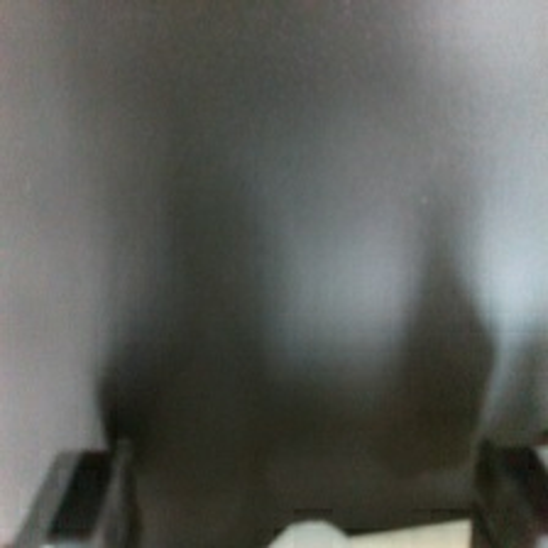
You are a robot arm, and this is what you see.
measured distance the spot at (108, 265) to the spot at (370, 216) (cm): 5.2
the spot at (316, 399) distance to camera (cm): 8.8
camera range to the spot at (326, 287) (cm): 8.1
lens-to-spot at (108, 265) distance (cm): 7.6
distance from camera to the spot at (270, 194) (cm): 7.5
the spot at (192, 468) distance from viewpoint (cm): 9.1
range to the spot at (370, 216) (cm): 7.7
